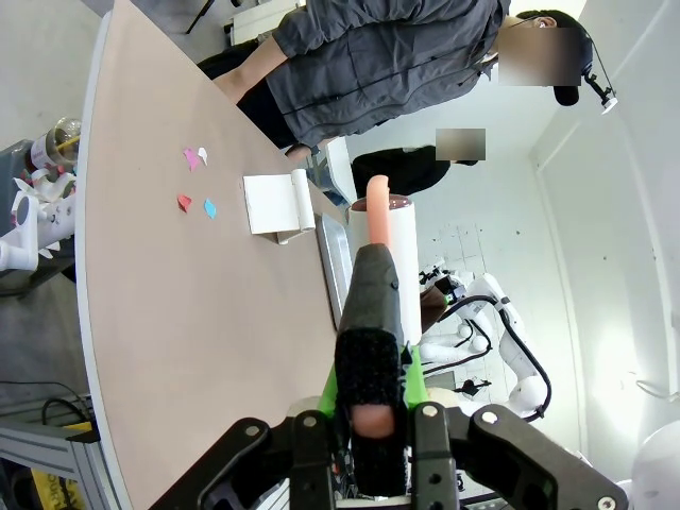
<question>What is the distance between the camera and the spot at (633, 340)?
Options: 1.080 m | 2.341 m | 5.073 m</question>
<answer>2.341 m</answer>
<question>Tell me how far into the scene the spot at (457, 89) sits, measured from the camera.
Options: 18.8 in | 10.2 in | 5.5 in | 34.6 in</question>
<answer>34.6 in</answer>
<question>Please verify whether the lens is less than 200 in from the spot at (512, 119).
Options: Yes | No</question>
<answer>Yes</answer>
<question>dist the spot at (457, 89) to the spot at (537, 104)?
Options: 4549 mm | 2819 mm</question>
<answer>2819 mm</answer>
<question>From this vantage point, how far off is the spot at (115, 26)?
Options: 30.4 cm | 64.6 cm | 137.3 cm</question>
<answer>30.4 cm</answer>
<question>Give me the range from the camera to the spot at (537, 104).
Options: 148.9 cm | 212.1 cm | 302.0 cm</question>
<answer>302.0 cm</answer>
